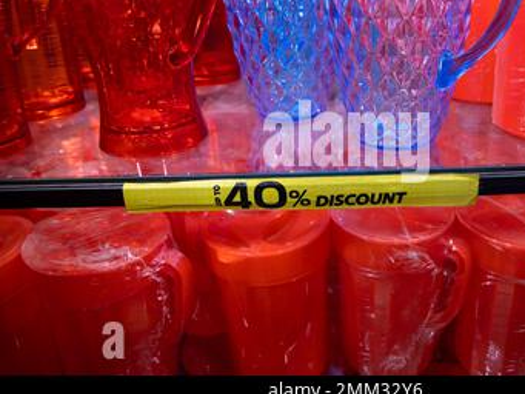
The container lid near [94, 242] — how long is it?
About 135mm.
check: width of the plastic handle near [451, 285] < 10mm?
Nope.
real length of the yellow sticker on rail near [305, 191]?
About 271mm.
Now find how far the yellow sticker on rail near [305, 191] is from the plastic handle near [451, 285].
About 202mm.
Compare the depth of the red plastic pitcher near [45, 46] and the yellow sticker on rail near [305, 191]; which is closer to the camera?
The yellow sticker on rail.
